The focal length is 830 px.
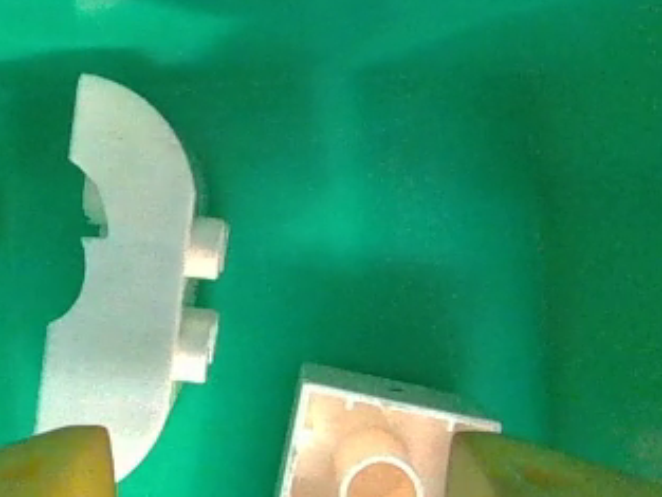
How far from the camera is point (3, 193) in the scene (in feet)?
0.463

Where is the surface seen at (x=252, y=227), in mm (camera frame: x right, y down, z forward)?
(-14, -4, 150)

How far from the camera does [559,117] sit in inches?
5.50

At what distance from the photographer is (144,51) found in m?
0.121

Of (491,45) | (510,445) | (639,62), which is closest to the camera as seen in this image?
(510,445)

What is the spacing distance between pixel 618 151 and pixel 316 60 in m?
0.049

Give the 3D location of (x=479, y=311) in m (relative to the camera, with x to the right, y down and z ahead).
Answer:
(0.027, 0.011, 0.153)

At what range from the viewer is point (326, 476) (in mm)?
133

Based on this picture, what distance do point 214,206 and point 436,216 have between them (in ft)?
0.133

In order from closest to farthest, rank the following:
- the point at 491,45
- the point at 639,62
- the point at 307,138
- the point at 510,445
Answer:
the point at 510,445, the point at 639,62, the point at 491,45, the point at 307,138

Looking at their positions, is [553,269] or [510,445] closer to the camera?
[510,445]

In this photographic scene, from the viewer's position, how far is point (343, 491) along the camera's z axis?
0.436 feet

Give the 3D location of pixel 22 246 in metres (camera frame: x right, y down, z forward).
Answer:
(-0.056, 0.000, 0.146)

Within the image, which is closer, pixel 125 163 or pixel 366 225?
pixel 125 163

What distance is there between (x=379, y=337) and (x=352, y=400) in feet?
0.076

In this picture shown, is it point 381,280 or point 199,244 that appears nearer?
point 199,244

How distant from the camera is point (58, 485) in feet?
0.248

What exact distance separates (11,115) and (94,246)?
0.114 feet

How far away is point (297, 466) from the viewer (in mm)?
133

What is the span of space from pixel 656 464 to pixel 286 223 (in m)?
0.071

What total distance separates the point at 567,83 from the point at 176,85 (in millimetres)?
67

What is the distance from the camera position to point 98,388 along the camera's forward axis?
12.2cm

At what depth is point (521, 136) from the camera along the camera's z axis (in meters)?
0.152
